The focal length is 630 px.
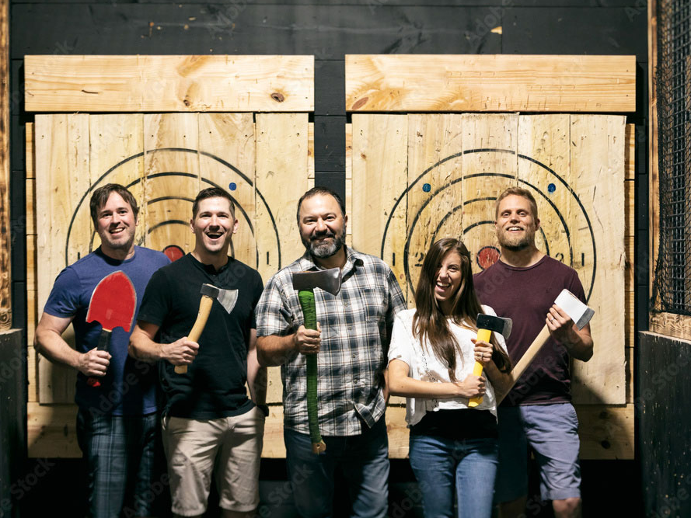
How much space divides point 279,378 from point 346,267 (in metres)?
1.23

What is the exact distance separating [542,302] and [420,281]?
786 millimetres

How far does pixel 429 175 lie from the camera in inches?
151

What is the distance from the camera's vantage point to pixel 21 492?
374 cm

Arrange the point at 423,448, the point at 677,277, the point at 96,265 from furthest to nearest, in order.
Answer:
the point at 677,277 → the point at 96,265 → the point at 423,448

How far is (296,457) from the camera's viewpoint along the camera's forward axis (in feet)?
9.12

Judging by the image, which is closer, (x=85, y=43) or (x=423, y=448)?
(x=423, y=448)

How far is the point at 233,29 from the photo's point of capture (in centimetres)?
389

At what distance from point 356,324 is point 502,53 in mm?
2156

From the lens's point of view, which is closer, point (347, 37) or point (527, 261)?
point (527, 261)

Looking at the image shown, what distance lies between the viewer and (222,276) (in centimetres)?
300

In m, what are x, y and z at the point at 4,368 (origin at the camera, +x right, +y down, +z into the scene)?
(-1.92, 0.62, 3.51)

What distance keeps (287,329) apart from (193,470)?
79cm

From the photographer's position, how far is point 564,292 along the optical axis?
2848 millimetres

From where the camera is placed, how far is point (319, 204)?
9.20ft

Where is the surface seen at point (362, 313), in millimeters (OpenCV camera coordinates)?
(76, 242, 2820)

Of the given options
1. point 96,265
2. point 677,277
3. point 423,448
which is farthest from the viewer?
point 677,277

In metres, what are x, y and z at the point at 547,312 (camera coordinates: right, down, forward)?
(1.02, 0.27, 3.21)

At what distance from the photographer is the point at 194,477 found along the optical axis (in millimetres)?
2903

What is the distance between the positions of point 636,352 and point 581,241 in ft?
2.63

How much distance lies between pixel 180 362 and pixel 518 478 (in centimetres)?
179

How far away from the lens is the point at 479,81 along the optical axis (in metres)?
3.85
